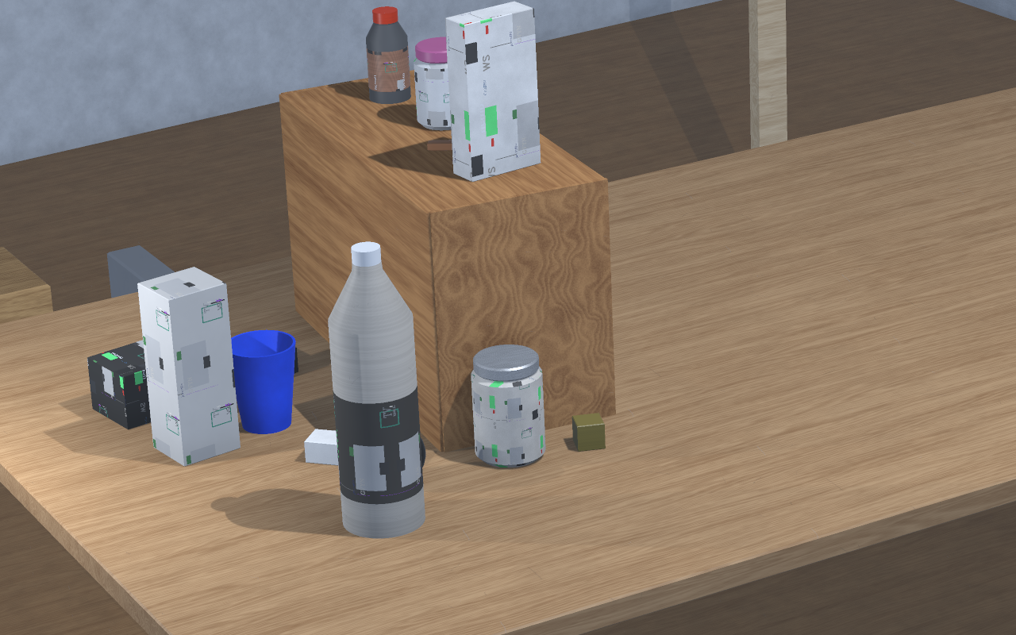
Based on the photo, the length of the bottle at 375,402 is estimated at 0.3 m.
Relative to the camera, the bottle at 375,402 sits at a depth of 3.1 m.
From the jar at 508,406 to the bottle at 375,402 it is 0.2 m.
